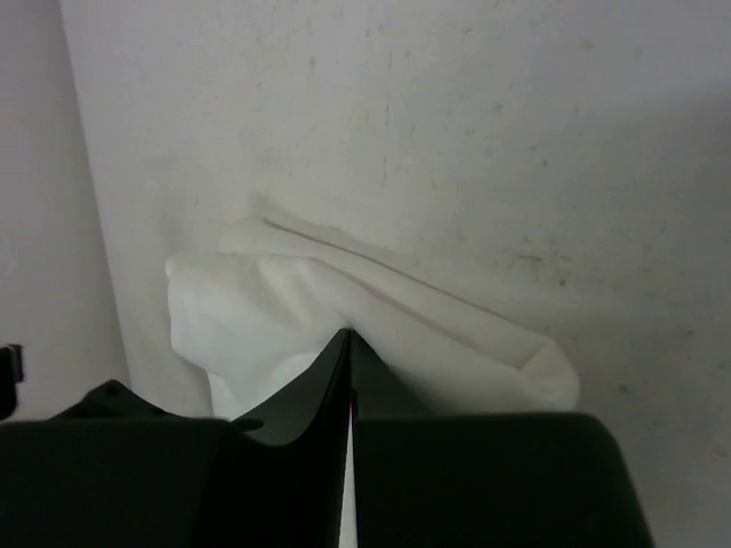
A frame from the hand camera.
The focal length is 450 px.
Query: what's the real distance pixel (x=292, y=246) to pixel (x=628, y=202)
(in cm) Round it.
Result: ~12 cm.
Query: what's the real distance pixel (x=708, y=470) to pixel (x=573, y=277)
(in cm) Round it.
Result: ~4 cm.
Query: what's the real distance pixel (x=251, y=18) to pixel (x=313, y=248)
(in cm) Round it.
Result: ~10 cm.
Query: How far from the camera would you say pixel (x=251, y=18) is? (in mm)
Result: ~177 mm.
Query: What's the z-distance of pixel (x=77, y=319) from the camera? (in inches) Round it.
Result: ~25 in.
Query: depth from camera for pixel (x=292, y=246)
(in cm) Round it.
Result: ~18 cm.
